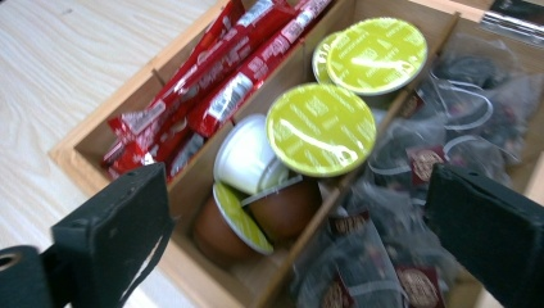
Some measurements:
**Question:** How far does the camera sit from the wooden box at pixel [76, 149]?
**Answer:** 16.4cm.

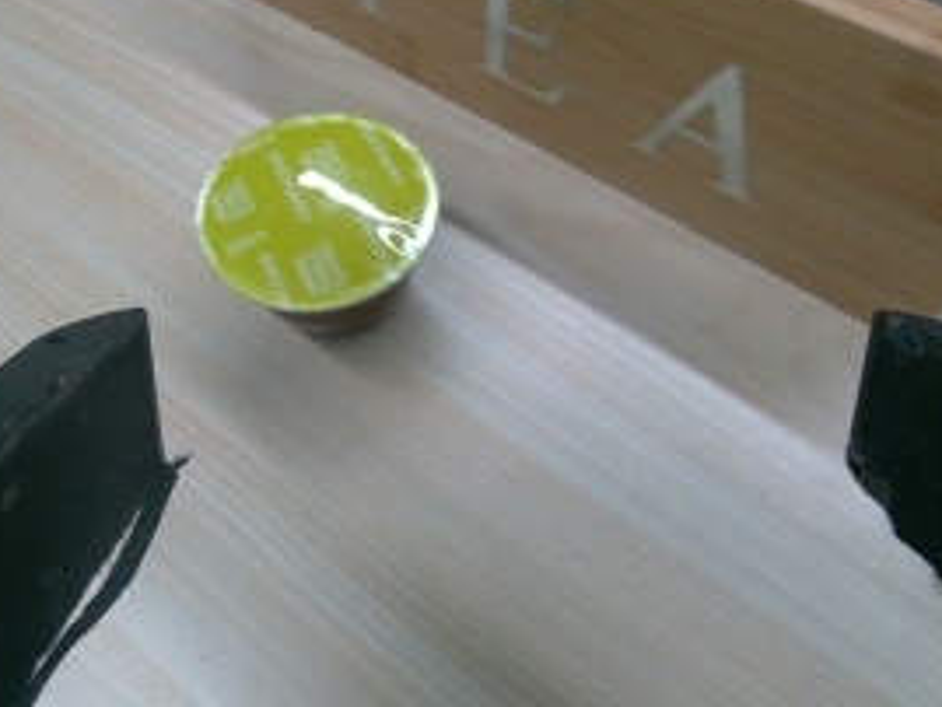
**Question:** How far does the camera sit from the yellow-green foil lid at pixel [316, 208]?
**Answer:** 16.5cm.

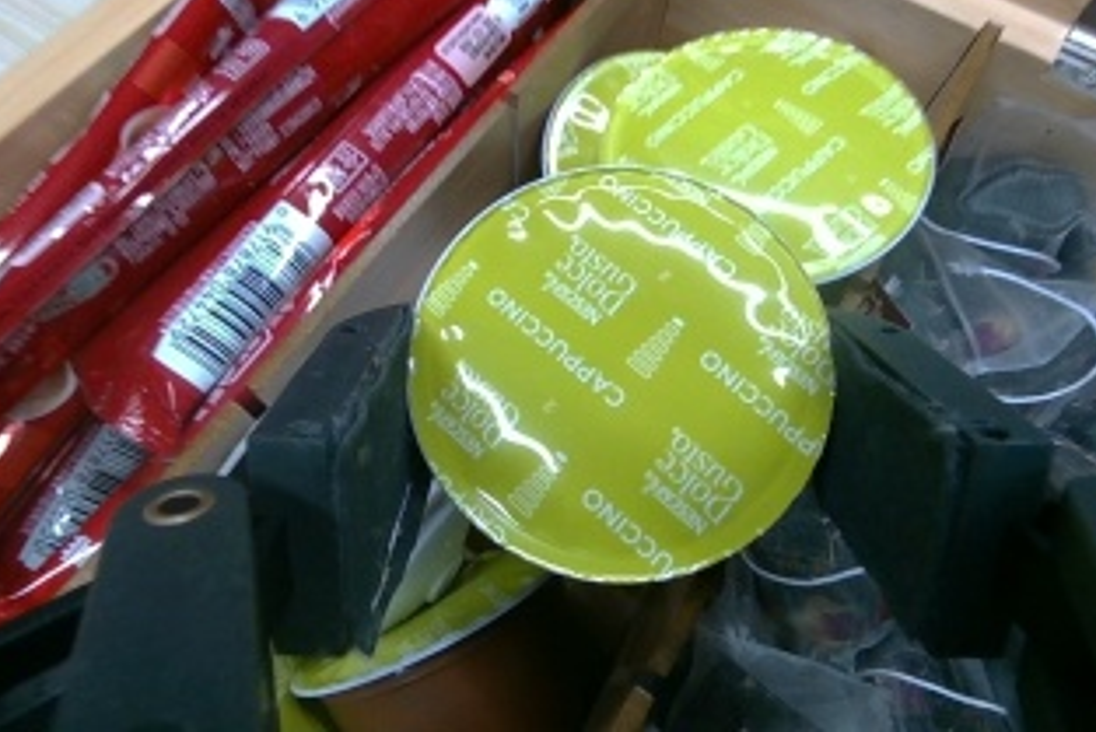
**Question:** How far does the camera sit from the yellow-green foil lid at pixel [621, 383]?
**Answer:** 8.7cm.

